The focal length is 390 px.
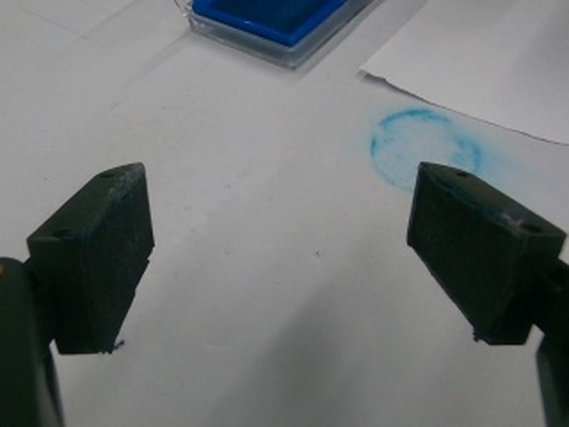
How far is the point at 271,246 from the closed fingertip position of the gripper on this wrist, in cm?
5.1

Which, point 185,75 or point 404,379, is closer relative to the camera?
point 404,379

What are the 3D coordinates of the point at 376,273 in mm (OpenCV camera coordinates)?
(34, 22, 144)

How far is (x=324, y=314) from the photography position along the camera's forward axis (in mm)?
138

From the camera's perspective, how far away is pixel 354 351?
13.0 centimetres

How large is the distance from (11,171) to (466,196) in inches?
8.53

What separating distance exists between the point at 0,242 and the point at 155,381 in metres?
0.11

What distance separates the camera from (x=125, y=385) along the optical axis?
0.13 metres

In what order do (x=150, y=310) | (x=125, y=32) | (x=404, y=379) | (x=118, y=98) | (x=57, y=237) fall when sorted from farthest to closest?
(x=125, y=32) > (x=118, y=98) > (x=150, y=310) > (x=404, y=379) > (x=57, y=237)

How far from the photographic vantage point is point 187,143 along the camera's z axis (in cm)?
19.3

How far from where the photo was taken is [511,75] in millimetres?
192

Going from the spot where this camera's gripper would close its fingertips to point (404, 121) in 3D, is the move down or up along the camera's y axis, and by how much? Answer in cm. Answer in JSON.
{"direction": "up", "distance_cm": 3.8}

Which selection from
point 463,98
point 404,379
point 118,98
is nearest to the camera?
point 404,379

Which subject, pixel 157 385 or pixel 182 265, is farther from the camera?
pixel 182 265

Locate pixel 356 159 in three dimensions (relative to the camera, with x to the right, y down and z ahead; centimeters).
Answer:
(3.2, -2.4, 17.5)

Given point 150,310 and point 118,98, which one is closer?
point 150,310

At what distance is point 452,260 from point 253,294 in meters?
0.08

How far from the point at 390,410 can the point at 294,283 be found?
51mm

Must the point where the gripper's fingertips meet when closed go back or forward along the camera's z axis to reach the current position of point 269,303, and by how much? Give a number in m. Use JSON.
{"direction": "forward", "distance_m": 0.034}

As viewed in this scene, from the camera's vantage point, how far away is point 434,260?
0.10 meters

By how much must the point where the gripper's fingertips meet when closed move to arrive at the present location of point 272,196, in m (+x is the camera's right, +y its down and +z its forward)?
(-0.003, -0.003, 0.061)

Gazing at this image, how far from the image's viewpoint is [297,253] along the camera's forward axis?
15.2cm

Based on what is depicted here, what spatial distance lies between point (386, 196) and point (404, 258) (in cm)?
2.9

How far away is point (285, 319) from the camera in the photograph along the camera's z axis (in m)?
0.14

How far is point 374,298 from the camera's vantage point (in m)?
0.14

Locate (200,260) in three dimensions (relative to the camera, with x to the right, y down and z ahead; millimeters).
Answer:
(-34, 19, 155)

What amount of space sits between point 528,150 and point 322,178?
8.7 centimetres
